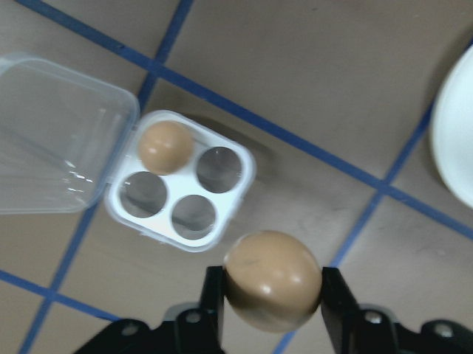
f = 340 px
- Teleop here, how wide is the brown egg so I can set the jaws? Answer in a sentence.
- To grasp the brown egg, the gripper must open about 0.040 meters.
- Okay, the lid versus the brown egg: which one's closer to the camera? Answer in a sentence.
- Between the lid and the brown egg, the one more in the foreground is the brown egg.
